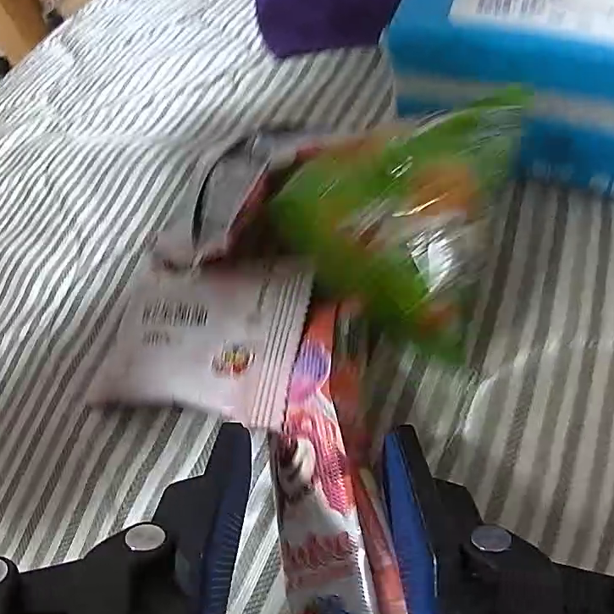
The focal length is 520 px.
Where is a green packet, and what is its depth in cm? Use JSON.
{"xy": [390, 209], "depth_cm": 12.3}
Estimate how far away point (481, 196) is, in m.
0.121
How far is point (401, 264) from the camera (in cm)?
12.3
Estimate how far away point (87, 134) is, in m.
0.253
